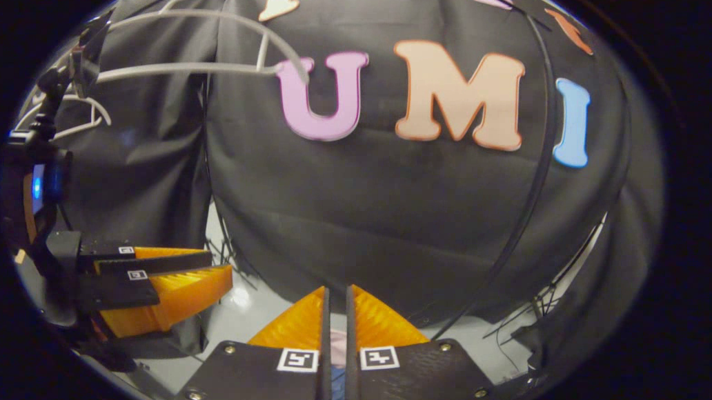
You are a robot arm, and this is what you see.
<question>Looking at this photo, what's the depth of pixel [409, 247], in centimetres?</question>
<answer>63.3 centimetres</answer>
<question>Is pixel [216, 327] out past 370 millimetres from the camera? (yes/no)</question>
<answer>yes</answer>
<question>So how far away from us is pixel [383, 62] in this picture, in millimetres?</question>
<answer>446 millimetres</answer>
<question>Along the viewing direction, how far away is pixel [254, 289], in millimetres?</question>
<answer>968 millimetres</answer>
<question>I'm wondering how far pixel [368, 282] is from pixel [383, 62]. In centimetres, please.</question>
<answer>77.2 centimetres</answer>
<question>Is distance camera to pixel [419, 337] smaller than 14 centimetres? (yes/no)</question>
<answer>yes</answer>
